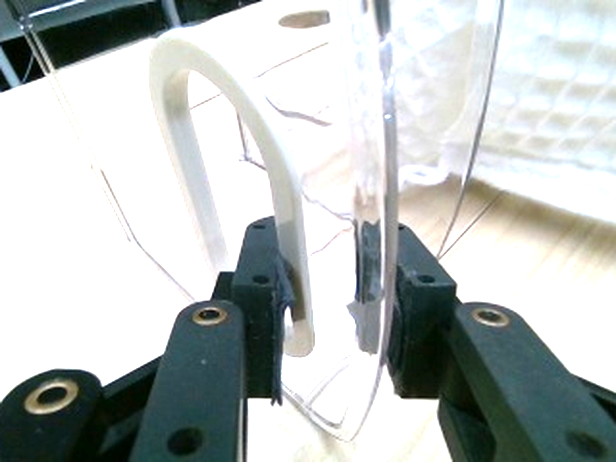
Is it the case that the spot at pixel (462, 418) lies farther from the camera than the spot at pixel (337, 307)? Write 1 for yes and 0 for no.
0
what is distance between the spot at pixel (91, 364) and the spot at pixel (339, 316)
Best guess: 9.4 cm.
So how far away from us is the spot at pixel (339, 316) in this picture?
It's 15.9 cm away.
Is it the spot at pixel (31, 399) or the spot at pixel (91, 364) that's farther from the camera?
Farther: the spot at pixel (91, 364)
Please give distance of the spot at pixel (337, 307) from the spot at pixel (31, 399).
The distance is about 11.9 cm.
